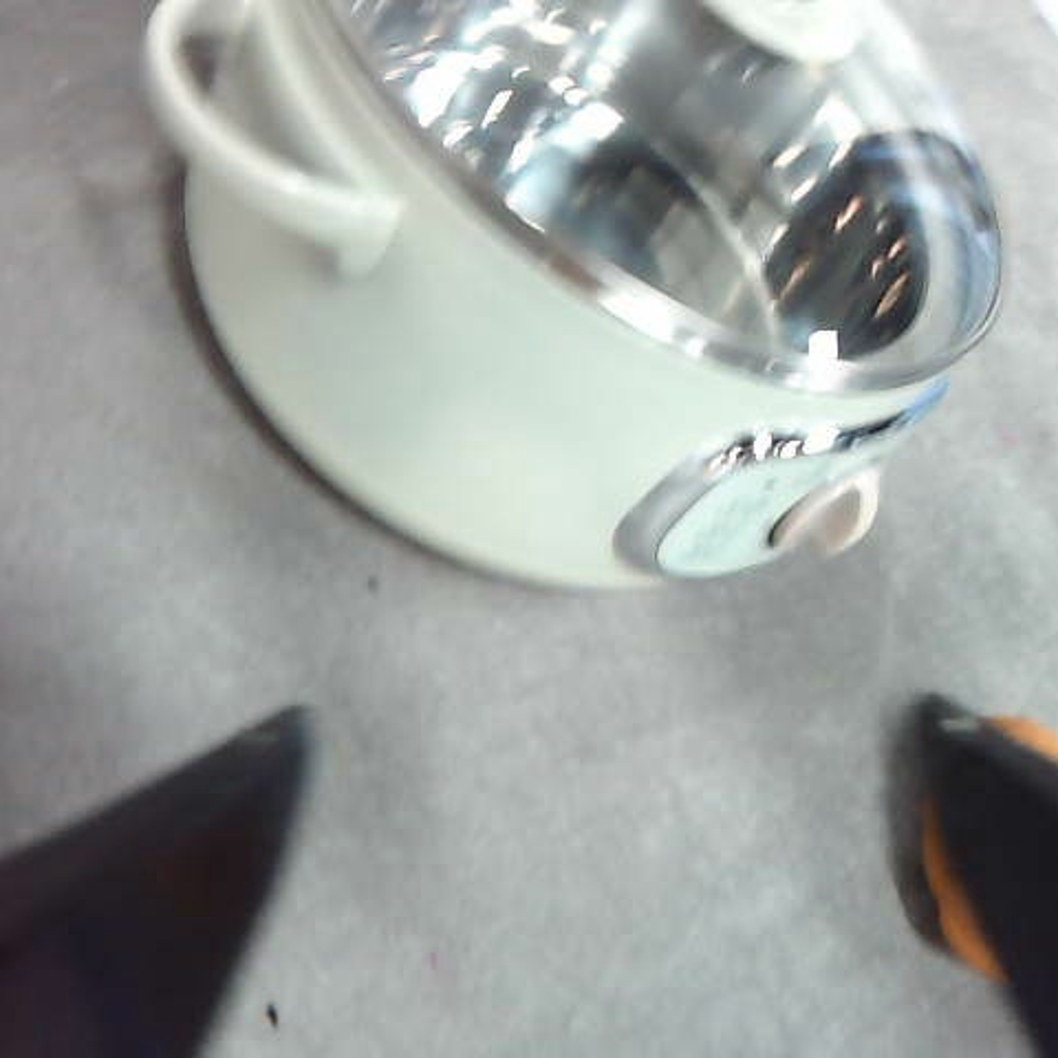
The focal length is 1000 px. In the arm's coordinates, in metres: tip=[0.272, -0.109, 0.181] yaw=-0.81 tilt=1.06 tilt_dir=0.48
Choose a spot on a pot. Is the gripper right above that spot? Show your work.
Pot: at (486, 397)
Going straight down, the gripper lands at: (316, 991)
Gap right in the picture ≈ -0.002 m
Gap up in the picture ≈ 0.120 m
Picture right, in the arm's axes = (cos(yaw), sin(yaw)) = (cos(-0.81), sin(-0.81)) = (0.689, -0.724)
Picture up, in the arm's axes = (-sin(yaw), cos(yaw)) = (0.724, 0.689)
Move = gap right × picture right + gap up × picture up = -0.002 × (0.689, -0.724) + 0.120 × (0.724, 0.689) = (0.086, 0.084) m
New position = tip + move = (0.272, -0.109) + (0.086, 0.084) = (0.358, -0.025) m
Distance to move = √(0.086² + 0.084²) = 0.120 m
Lined up (within 0.02 m)? 0.120 ≥ 0.02, so no
